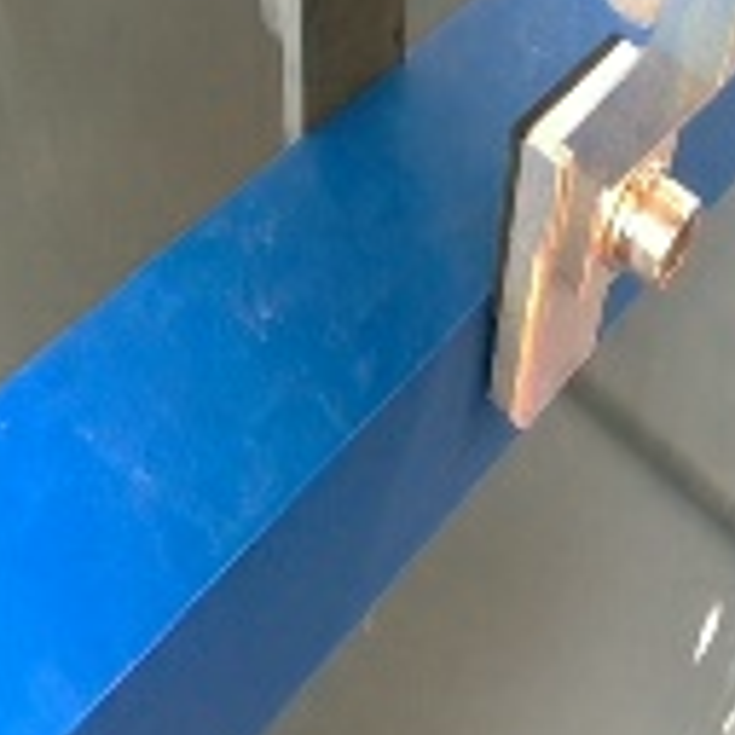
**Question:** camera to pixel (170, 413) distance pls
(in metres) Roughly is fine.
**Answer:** Pixel (170, 413) sits about 0.13 m away.

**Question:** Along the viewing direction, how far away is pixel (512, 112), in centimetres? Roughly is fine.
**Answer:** 16 cm.

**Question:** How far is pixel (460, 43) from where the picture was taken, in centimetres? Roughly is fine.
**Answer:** 17 cm.

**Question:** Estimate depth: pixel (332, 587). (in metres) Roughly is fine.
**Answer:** Its depth is about 0.14 m.

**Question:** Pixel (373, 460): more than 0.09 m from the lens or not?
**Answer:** Yes

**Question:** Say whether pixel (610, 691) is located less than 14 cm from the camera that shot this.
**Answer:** No

